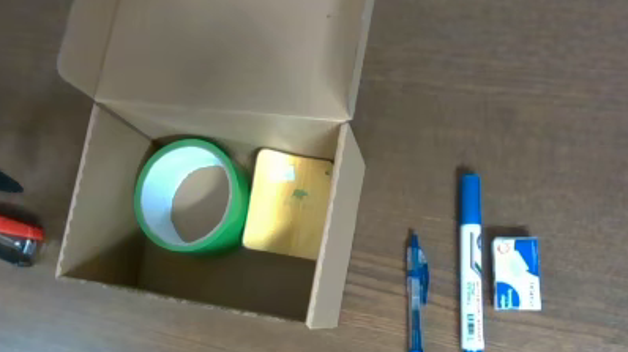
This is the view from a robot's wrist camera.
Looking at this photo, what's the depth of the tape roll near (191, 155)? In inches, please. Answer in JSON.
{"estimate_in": 16.7}
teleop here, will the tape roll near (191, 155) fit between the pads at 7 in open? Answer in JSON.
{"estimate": true}
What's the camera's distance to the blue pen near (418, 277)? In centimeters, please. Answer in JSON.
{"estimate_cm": 39.6}
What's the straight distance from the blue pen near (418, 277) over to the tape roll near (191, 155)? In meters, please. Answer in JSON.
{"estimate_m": 0.208}
